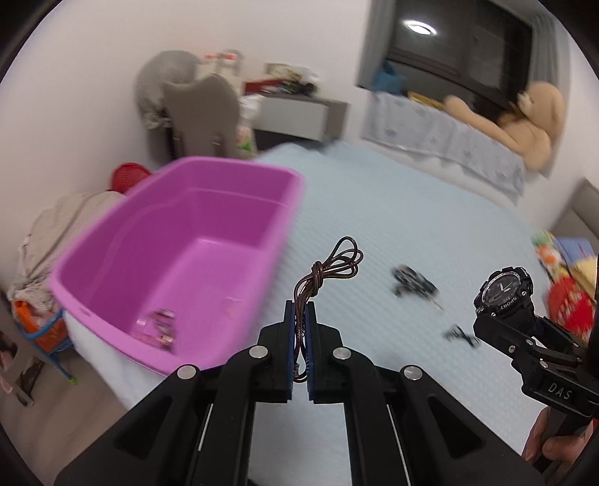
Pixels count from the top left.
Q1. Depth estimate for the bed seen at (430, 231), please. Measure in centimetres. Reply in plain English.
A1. The distance between the lens and the bed seen at (430, 231) is 65.1 centimetres.

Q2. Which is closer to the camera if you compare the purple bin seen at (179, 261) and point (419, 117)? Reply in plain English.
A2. Looking at the purple bin seen at (179, 261) and point (419, 117), the camera sits closer to the purple bin seen at (179, 261).

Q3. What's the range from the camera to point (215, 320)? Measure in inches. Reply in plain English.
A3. Point (215, 320) has a depth from the camera of 13.6 inches.

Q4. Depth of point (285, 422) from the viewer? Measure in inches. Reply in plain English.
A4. The distance from the camera to point (285, 422) is 9.5 inches.

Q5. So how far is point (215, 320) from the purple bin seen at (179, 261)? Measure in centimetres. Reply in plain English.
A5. Measured point to point, point (215, 320) and the purple bin seen at (179, 261) are 16.0 centimetres apart.

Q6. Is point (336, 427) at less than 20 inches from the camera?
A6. Yes.

